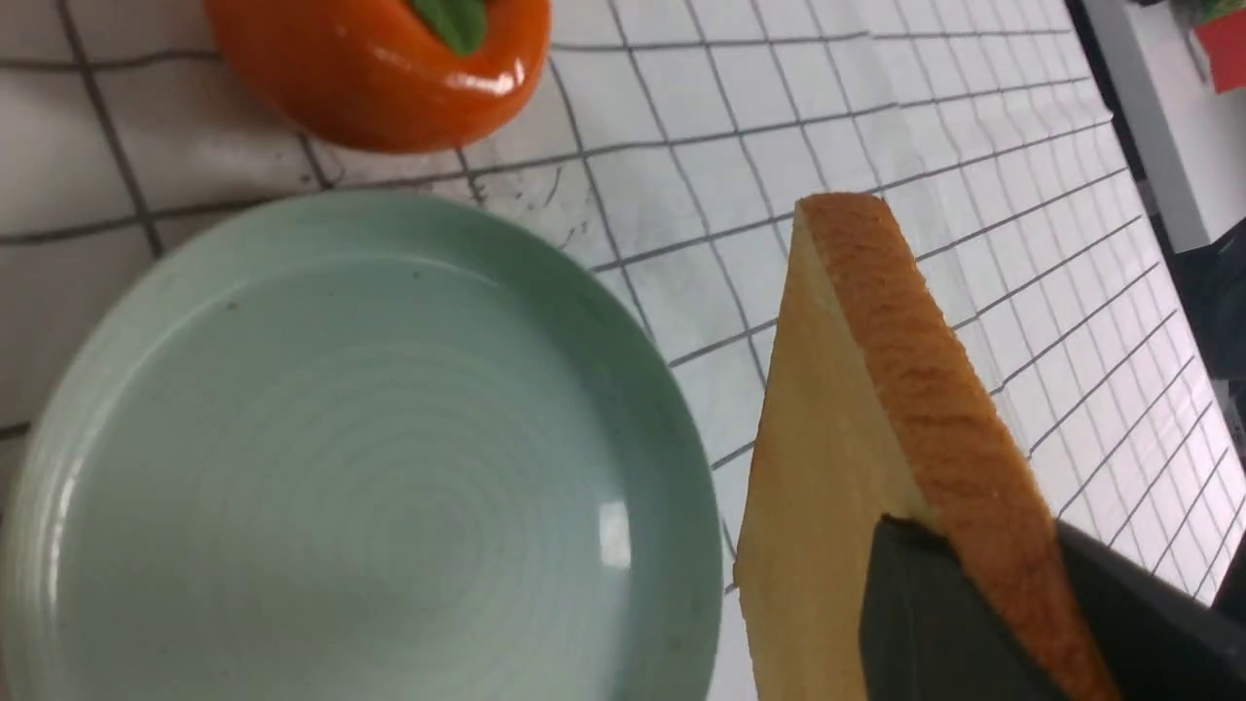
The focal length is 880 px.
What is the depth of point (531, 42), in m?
0.243
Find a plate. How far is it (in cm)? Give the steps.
Position in the image: (341, 467)
Endpoints: (28, 446), (702, 446)
Span in pixels = 702 - 28 = 674 px
True span: about 18.5 cm
Distance from the camera = focal length * true span / span in pixels = 880 * 18.5 / 674 = 24.2 cm
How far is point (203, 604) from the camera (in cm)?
19.1
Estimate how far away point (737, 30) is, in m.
0.418
